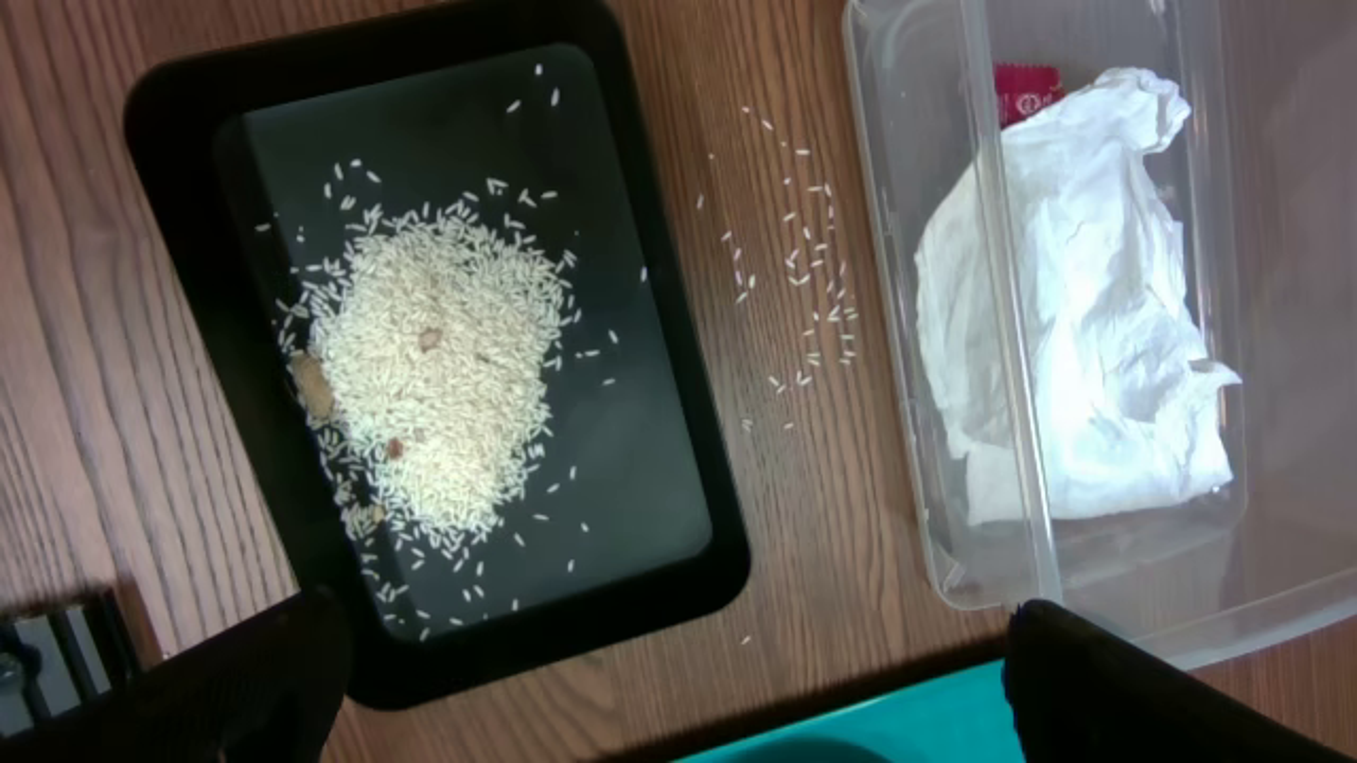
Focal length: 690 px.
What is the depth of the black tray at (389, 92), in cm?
30.5
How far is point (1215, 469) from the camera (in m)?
0.36
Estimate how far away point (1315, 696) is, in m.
0.43
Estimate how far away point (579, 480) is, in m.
0.33
